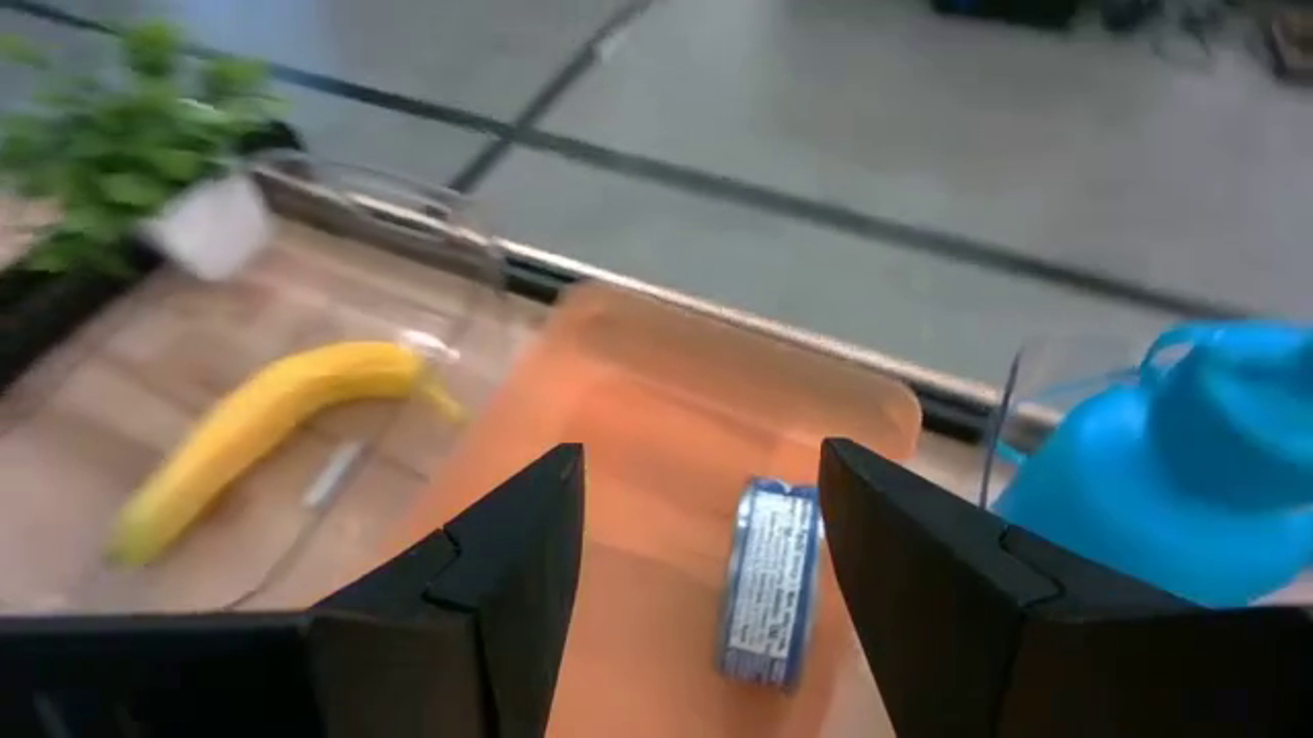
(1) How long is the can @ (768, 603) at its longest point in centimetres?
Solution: 7.5
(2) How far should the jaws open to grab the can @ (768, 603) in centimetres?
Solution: 3.2
